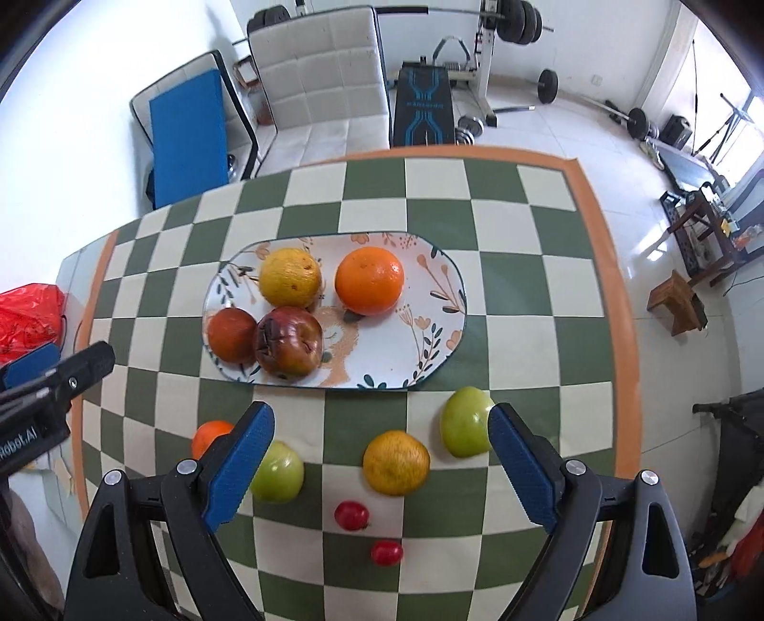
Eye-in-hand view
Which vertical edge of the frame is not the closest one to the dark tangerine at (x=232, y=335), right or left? Right.
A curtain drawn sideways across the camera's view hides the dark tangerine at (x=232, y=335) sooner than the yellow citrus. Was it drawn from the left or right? Left.
